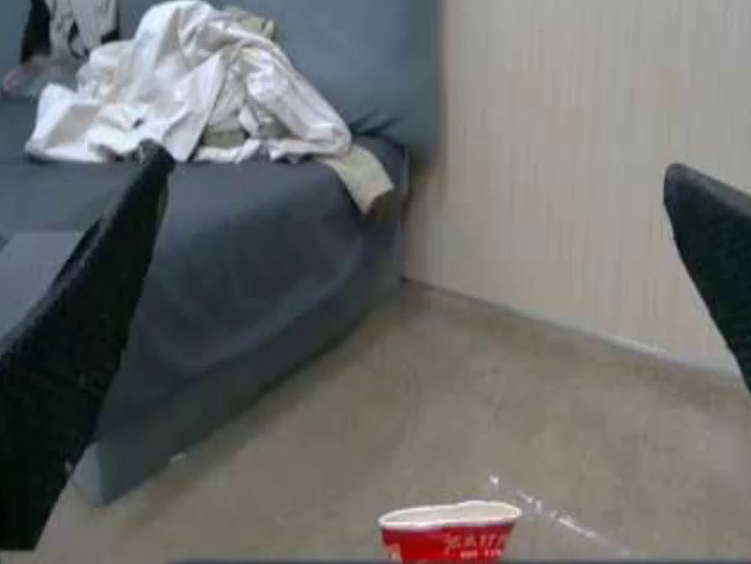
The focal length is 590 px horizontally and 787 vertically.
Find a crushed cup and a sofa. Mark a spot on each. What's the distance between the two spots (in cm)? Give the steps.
Crushed cup: pixel (449, 531), depth ≈ 62.6 cm
Sofa: pixel (254, 241), depth ≈ 87.6 cm
Offset across the image ≈ 33.8 cm
Depth offset = 87.6 - 62.6 = 25.0 cm
Straight-line distance = sqrt(offset across the image^2 + depth offset^2) = sqrt(33.8^2 + 25.0^2) = 42.0 cm
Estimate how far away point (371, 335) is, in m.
1.15
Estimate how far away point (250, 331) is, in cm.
88.0
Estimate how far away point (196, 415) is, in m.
0.86
